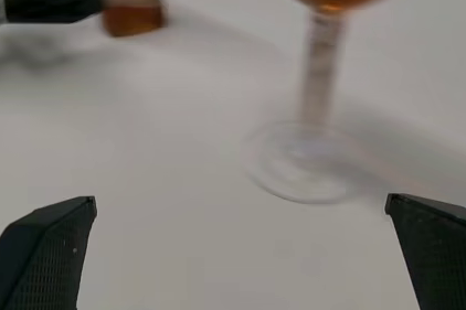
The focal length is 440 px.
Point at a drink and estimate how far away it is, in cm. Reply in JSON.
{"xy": [129, 14], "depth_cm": 36.0}
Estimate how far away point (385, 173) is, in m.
0.223
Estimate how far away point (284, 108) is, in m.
0.268
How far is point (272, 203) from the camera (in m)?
0.210
